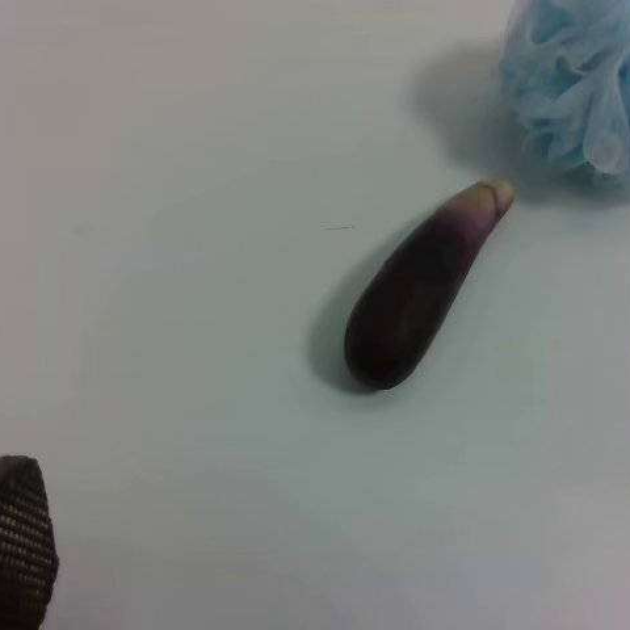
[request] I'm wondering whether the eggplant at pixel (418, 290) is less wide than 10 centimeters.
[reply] Yes.
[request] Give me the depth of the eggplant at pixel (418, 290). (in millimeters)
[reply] 387 millimeters.
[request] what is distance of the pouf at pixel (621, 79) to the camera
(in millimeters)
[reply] 406 millimeters.
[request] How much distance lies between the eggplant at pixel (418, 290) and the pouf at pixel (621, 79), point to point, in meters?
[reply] 0.150 meters.
